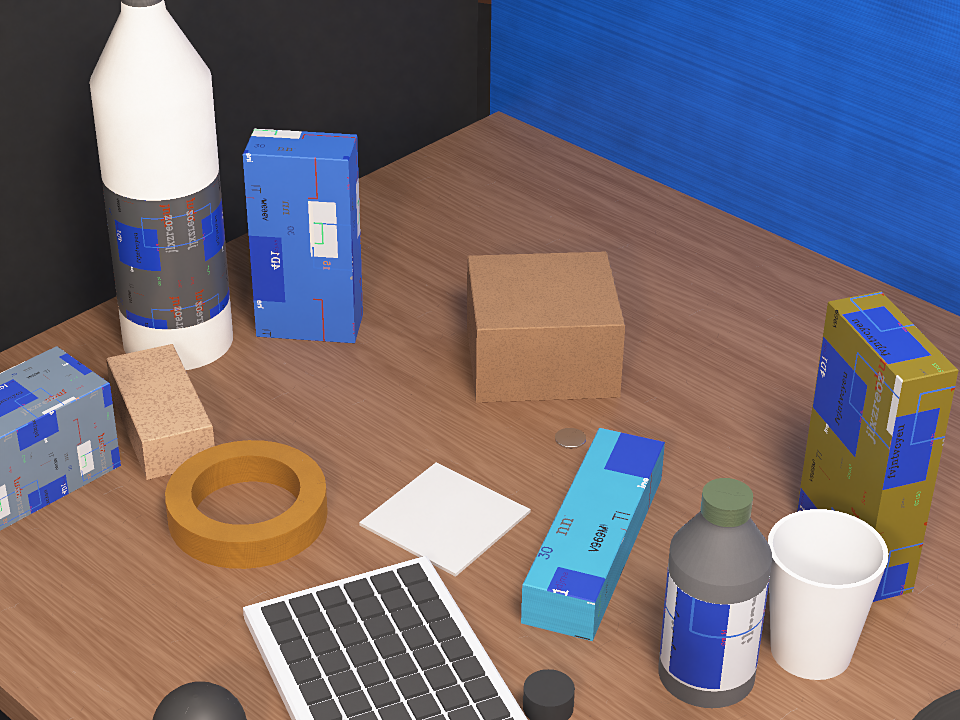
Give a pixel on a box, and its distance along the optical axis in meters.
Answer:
(304,234), 1.379 meters

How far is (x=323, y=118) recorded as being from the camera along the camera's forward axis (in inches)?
65.22

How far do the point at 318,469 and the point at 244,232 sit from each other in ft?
1.43

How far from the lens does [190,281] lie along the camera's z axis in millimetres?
1358

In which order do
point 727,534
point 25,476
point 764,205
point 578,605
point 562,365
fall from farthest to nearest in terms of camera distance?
point 764,205 → point 562,365 → point 25,476 → point 578,605 → point 727,534

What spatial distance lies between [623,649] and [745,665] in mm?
89

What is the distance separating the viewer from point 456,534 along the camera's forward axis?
124.1 centimetres

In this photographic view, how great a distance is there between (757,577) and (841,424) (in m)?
0.16

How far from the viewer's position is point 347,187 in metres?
1.35

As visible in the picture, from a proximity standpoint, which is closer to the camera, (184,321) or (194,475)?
(194,475)

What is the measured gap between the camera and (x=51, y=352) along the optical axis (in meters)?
1.29

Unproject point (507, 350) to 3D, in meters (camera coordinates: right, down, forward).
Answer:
(0.021, -0.007, 1.344)

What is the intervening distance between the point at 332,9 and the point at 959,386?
0.65m

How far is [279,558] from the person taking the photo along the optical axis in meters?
1.22

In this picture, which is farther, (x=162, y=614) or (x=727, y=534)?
(x=162, y=614)

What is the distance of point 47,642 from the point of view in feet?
3.79

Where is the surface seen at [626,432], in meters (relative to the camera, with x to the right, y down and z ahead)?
(0.111, 0.055, 1.343)

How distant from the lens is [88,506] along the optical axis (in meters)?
1.26
